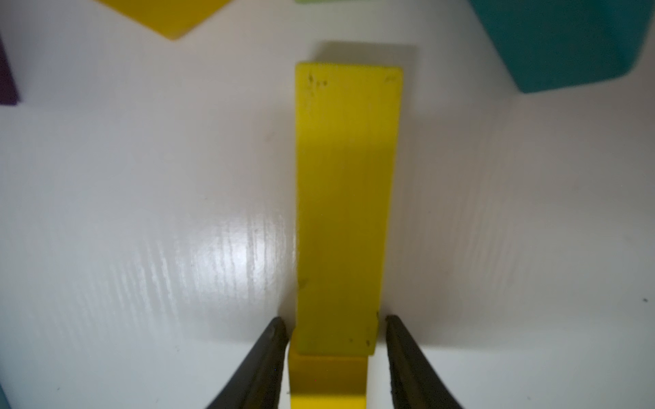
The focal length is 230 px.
**For a two-finger grasp, how wide is the lemon-yellow bar at (x=346, y=97)? No need to be exact.**
3 cm.

**The lemon-yellow bar at (x=346, y=97) — depth? No need to be exact.**
6 cm.

**What is the true length of the lemon-yellow bar at (x=346, y=97), not its size in pixels? No need to be exact.**
9 cm.

